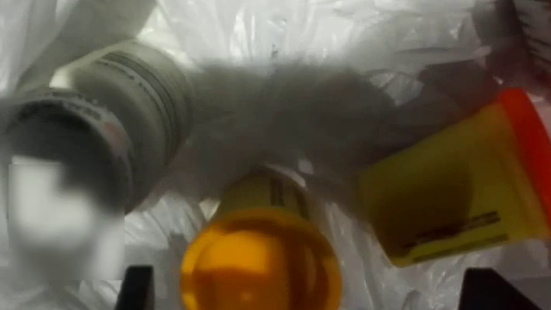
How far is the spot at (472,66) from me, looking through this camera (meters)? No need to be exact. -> 0.21 meters
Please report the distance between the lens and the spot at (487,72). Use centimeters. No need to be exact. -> 21 centimeters
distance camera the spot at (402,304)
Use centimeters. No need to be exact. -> 24 centimeters
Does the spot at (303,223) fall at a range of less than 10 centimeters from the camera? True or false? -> false
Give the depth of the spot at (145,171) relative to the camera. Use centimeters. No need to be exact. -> 15 centimeters
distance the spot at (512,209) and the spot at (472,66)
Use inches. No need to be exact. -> 2 inches
